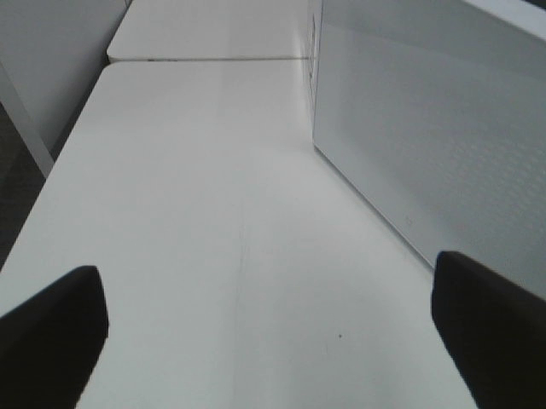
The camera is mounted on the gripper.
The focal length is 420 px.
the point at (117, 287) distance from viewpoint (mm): 427
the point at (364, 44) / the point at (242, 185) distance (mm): 221
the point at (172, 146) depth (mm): 576
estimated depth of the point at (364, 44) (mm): 391
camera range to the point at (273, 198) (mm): 505
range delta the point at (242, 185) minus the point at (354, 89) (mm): 91
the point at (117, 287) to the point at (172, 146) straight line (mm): 217
